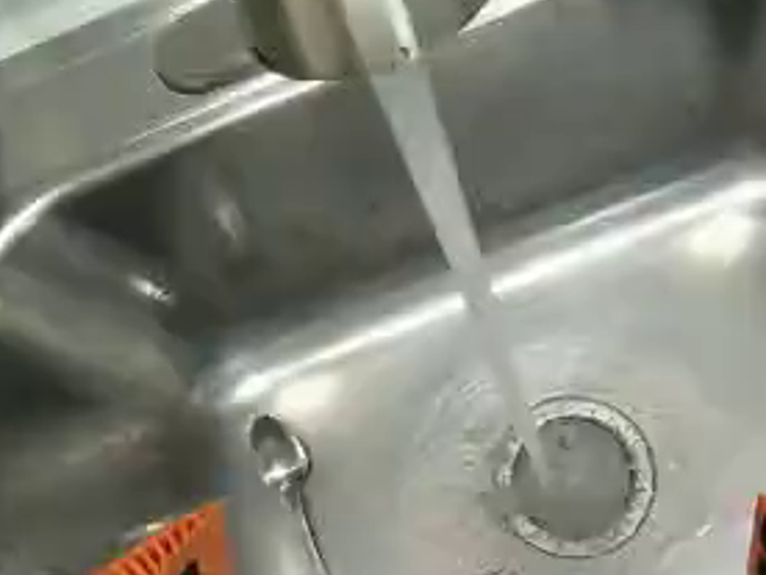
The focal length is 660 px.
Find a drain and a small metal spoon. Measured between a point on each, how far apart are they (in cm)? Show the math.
Drain: pixel (578, 515), depth ≈ 45.4 cm
Small metal spoon: pixel (281, 454), depth ≈ 47.8 cm
Offset across the image ≈ 21.4 cm
Depth offset = 47.8 − 45.4 = 2.4 cm
Total distance = √(offset across the image² + depth offset²) = √(21.4² + 2.4²) = 21.5 cm
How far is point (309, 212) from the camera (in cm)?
40.6
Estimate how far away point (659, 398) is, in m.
0.465
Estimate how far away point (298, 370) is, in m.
0.495
